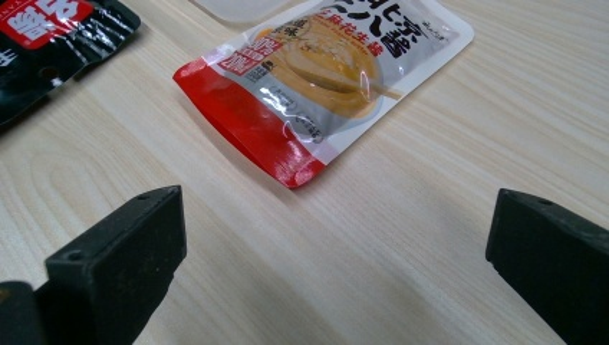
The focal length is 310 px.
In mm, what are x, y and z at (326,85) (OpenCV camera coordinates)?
(11, -43, 153)

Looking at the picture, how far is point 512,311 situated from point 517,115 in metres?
0.101

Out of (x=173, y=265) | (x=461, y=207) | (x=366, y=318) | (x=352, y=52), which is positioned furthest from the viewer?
(x=352, y=52)

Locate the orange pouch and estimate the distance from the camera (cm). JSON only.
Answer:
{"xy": [323, 79], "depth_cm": 15.4}

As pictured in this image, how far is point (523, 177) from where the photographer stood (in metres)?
0.147

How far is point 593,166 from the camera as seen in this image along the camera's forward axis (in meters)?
0.151

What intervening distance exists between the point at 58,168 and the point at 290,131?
0.110 meters

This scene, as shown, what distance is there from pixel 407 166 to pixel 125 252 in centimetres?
12.2

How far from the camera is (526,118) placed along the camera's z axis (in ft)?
0.537

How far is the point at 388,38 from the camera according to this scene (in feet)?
0.558

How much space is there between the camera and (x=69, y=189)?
0.458 ft

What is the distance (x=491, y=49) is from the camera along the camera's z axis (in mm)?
189

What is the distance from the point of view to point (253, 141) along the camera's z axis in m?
0.141

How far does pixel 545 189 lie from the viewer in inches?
5.67

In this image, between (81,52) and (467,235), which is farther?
(81,52)

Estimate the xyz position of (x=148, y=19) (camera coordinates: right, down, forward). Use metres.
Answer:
(-0.099, -0.099, 0.198)

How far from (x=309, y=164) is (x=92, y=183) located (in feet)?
0.326

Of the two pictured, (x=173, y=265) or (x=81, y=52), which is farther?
(x=81, y=52)
